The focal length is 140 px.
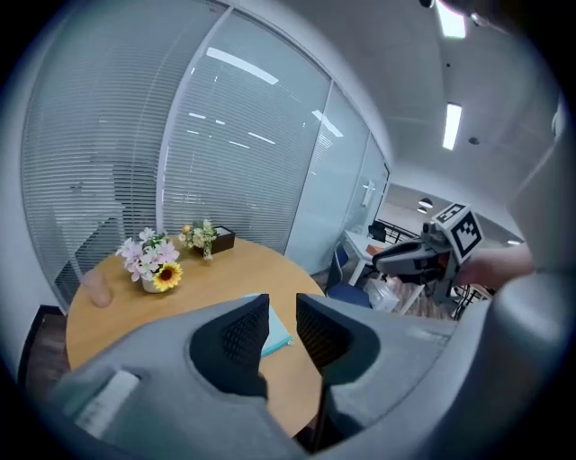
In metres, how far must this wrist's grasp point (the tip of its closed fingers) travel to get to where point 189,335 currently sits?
0.083

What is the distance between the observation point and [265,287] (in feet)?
1.799

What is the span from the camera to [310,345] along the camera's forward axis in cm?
8.4

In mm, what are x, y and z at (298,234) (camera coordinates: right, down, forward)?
(140, 73, 1512)

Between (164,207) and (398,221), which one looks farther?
(398,221)

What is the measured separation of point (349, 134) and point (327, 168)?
658 mm

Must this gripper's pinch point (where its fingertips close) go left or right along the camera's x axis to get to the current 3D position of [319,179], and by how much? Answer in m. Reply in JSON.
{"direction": "right", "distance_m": 0.348}

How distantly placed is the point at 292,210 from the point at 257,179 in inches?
19.23

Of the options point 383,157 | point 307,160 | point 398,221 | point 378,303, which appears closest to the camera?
point 307,160

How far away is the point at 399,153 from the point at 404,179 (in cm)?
85.1

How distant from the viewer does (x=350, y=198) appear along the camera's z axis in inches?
79.18

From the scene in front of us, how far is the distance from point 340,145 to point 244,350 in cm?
184.9

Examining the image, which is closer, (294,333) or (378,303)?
(294,333)

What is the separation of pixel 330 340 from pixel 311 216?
1.519 metres

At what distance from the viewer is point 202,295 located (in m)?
0.410

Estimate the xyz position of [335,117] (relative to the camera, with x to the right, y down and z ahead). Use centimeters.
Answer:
(54.0, -122.2, 119.3)

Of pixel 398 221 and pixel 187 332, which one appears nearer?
pixel 187 332

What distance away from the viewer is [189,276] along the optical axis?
46.9 cm

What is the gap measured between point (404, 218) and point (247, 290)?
17.402ft

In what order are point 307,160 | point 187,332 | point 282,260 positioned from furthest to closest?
point 307,160, point 282,260, point 187,332

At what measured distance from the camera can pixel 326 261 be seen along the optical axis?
90.16 inches

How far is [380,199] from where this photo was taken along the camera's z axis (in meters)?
3.341

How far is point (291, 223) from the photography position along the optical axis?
138.1cm

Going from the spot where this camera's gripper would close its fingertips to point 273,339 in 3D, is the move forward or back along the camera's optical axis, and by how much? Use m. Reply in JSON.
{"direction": "forward", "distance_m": 0.211}

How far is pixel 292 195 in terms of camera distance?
1.252 m

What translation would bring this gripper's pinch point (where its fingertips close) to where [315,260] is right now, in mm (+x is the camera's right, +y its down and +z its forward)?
(444, 447, 1909)

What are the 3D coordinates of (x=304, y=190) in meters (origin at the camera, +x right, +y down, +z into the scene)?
(0.186, -0.383, 1.312)
